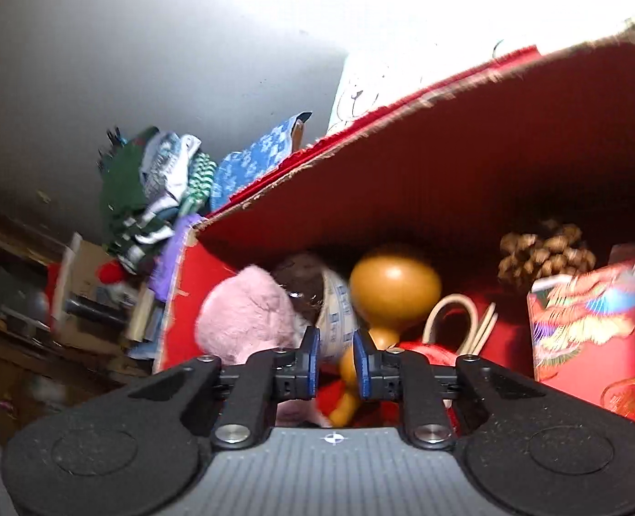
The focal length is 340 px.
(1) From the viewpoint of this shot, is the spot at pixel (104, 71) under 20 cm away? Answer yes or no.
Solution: No
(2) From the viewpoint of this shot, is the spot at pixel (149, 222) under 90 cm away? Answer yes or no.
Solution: Yes
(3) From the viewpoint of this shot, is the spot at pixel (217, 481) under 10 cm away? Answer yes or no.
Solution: Yes
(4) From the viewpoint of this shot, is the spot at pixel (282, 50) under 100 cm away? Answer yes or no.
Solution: Yes
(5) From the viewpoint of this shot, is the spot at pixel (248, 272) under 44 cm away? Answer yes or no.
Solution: Yes
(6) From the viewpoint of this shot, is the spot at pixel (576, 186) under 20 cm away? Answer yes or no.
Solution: Yes
